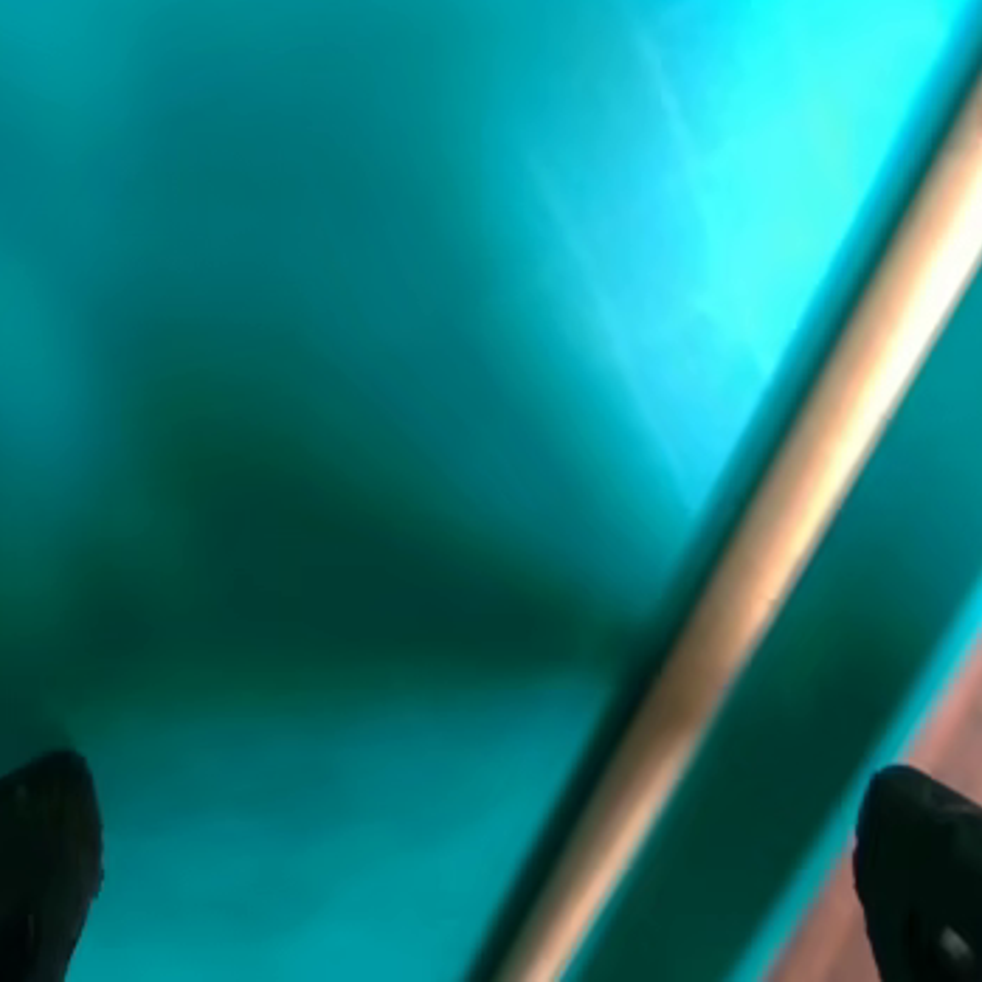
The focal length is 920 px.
Question: Looking through the gripper camera, what's the vertical distance between the gripper's aim line and the thin wooden chopstick at column 910, row 296?
Answer: I'd say 0.048 metres up.

Question: What's the range from the camera to the thin wooden chopstick at column 910, row 296?
Answer: Close to 0.091 metres.

Question: Where's the thin wooden chopstick at column 910, row 296 relative to the claw, left or right?
Answer: From what I can see, right.

